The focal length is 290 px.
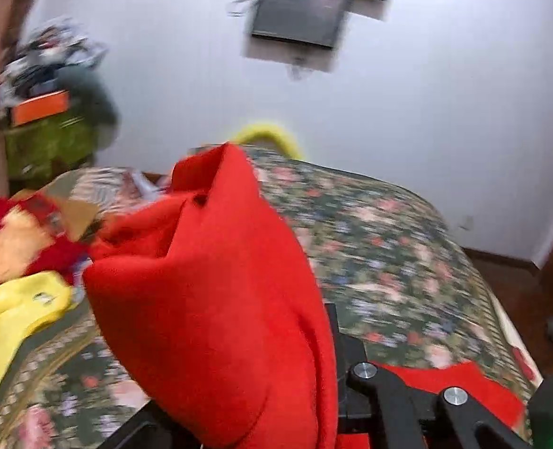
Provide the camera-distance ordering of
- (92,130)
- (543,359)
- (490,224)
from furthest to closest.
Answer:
1. (490,224)
2. (92,130)
3. (543,359)

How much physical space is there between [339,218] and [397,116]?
94.7 cm

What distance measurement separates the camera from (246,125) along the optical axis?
4.536 feet

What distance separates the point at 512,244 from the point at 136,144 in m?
2.54

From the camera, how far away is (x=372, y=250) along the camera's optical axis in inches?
21.29

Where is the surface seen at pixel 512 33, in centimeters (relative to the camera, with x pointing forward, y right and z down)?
(90.4, 119.6, -107.2)

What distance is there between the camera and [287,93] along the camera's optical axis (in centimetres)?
128.3

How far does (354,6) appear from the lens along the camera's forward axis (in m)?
1.02

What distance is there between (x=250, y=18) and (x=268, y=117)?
1.682ft

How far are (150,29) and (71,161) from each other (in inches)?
30.54

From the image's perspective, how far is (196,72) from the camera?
125.3 cm

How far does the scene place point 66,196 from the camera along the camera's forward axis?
796 mm

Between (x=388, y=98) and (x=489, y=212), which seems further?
(x=489, y=212)

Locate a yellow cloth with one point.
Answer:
(7, 323)

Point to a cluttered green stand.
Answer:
(50, 134)

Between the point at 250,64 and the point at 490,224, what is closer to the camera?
the point at 250,64

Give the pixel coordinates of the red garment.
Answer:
(220, 304)

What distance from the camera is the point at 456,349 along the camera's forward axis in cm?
34.6

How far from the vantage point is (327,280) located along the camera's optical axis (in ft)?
1.63

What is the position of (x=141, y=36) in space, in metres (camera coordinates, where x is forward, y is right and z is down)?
(1.148, -0.728, -0.966)
